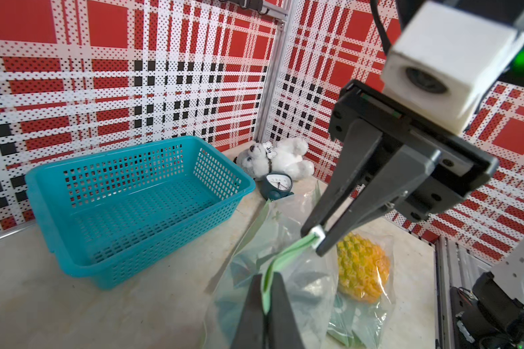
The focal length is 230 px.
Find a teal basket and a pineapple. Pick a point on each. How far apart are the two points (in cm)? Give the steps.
Teal basket: pixel (122, 205), depth ≈ 51.1 cm
Pineapple: pixel (362, 259), depth ≈ 42.6 cm
Difference across the image ≈ 51.5 cm
Depth difference = 51.1 − 42.6 = 8.5 cm
Distance = √(difference across the image² + depth difference²) = √(51.5² + 8.5²) = 52.2 cm
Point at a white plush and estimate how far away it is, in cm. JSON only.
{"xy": [291, 148], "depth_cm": 70.5}
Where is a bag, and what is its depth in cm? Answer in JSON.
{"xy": [365, 298], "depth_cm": 40.9}
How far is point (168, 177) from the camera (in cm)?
61.3
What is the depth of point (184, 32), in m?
0.543
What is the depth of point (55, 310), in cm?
33.0
